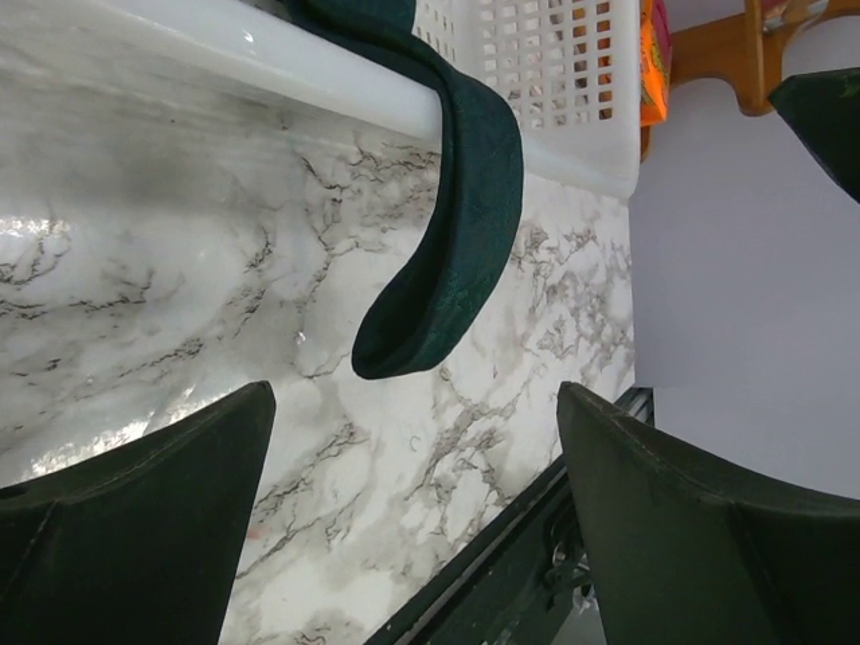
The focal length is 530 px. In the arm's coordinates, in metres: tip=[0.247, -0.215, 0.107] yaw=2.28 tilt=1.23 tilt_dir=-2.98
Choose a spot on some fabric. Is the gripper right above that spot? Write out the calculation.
Fabric: pixel (425, 309)
Where the gripper would land: (214, 386)
Offset right in the image ≈ -0.007 m (measured in the arm's xy plane; from this camera angle, the point appears right of the landing spot)
Offset up in the image ≈ 0.023 m
Image right, in the arm's axes = (cos(yaw), sin(yaw)) = (cos(2.28), sin(2.28)) = (-0.651, 0.759)
Image up, in the arm's axes = (-sin(yaw), cos(yaw)) = (-0.759, -0.651)
Move = offset right · image right + offset up · image up = -0.007 · (-0.651, 0.759) + 0.023 · (-0.759, -0.651) = (-0.013, -0.020) m
New position = tip + move = (0.247, -0.215) + (-0.013, -0.020) = (0.234, -0.235) m
Length of the move = √((-0.013)² + (-0.020)²) = 0.024 m
Lined up (within 0.02 m)? 0.024 ≥ 0.02, so no
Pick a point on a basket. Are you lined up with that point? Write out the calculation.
Basket: pixel (559, 59)
Where the gripper would land: (214, 386)
Offset right in the image ≈ 0.184 m
Offset up in the image ≈ 0.196 m
Image right, in the arm's axes = (cos(yaw), sin(yaw)) = (cos(2.28), sin(2.28)) = (-0.651, 0.759)
Image up, in the arm's axes = (-sin(yaw), cos(yaw)) = (-0.759, -0.651)
Move = offset right · image right + offset up · image up = 0.184 · (-0.651, 0.759) + 0.196 · (-0.759, -0.651) = (-0.269, 0.012) m
New position = tip + move = (0.247, -0.215) + (-0.269, 0.012) = (-0.022, -0.203) m
Length of the move = √((-0.269)² + 0.012²) = 0.269 m
Lined up (within 0.02 m)? 0.269 ≥ 0.02, so no
